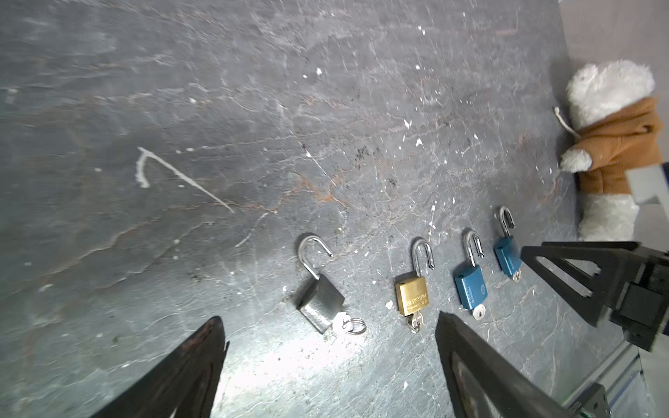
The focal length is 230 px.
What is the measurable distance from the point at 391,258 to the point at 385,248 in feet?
0.04

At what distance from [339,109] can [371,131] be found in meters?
0.04

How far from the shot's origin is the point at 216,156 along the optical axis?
17.4cm

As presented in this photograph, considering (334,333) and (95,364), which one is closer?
(95,364)

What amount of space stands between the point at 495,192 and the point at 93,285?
41.5 centimetres

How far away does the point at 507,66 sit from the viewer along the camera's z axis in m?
0.39

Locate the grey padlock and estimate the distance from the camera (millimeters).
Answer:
(321, 302), 183 millimeters

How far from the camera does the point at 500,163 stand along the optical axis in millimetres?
342

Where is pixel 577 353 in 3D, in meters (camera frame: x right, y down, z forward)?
(0.391, 0.234, 0.376)

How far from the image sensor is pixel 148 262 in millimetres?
149

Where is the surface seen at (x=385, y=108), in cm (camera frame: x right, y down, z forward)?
(5.6, -9.0, 25.4)

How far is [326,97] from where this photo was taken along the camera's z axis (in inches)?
8.76

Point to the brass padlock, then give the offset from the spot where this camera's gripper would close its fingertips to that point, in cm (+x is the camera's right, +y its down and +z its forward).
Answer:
[412,294], offset (7.7, 3.7, 13.4)

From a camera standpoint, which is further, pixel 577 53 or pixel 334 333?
pixel 577 53

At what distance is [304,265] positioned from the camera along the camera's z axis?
0.19m

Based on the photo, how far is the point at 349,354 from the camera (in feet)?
0.66

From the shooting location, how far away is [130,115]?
0.505ft

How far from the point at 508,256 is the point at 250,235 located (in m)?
0.32

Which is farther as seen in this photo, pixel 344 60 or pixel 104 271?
pixel 344 60
